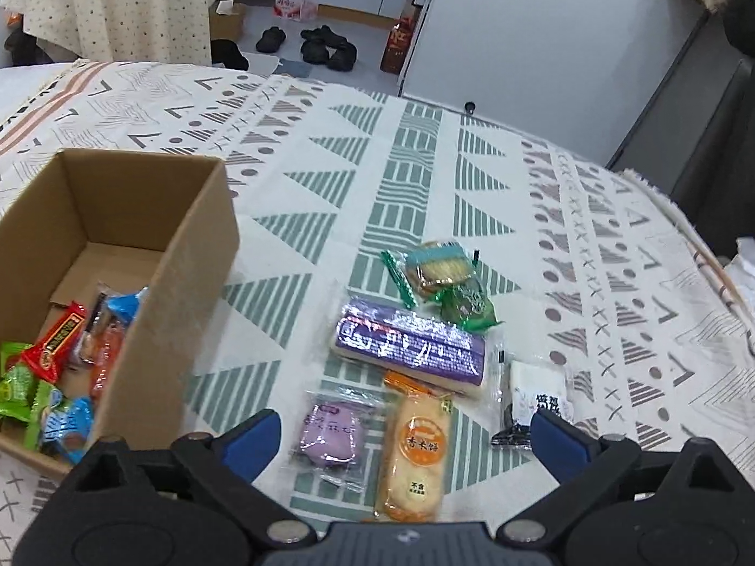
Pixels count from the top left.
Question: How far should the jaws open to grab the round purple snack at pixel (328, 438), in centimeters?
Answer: Best guess: 3.2 cm.

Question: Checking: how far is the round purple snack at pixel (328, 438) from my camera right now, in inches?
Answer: About 8.7 in.

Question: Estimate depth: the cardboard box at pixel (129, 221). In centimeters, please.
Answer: 24.5 cm, roughly.

